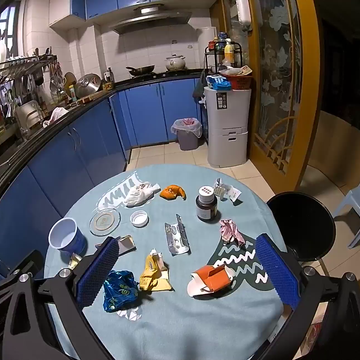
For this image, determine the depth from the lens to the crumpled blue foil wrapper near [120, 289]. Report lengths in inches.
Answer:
~7.9 in
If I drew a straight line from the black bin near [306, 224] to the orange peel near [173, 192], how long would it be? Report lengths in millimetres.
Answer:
~425 mm
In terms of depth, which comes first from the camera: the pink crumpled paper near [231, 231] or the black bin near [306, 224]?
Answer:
The pink crumpled paper
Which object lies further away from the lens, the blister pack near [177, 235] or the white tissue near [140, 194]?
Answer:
The white tissue
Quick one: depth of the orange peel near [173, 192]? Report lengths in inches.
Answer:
~16.6 in
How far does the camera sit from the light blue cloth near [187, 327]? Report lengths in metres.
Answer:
~0.188 m
